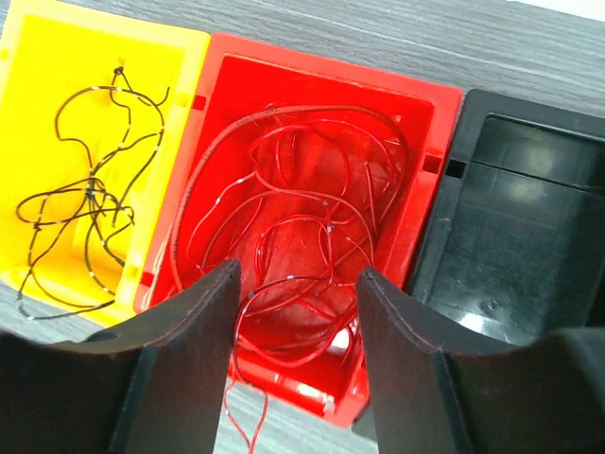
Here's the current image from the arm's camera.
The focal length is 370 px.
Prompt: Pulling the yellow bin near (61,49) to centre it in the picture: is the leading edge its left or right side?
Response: right

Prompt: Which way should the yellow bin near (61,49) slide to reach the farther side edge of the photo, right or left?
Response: right

